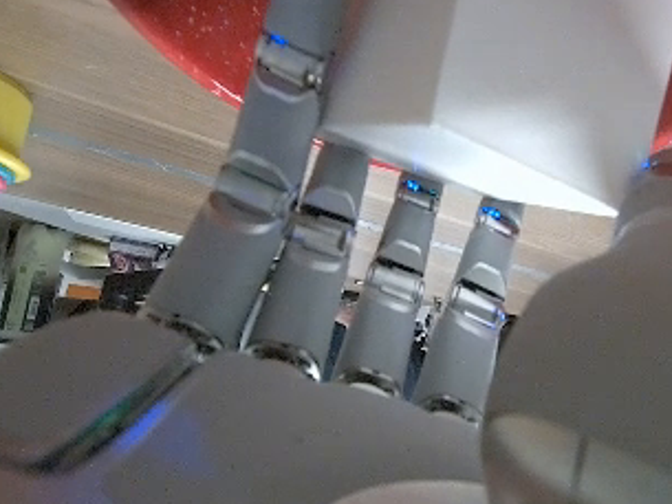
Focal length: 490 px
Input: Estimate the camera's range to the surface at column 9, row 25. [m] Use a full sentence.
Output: From the viewpoint of this photo, the surface at column 9, row 25 is 0.286 m away.
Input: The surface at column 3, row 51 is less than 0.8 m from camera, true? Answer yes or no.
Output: yes
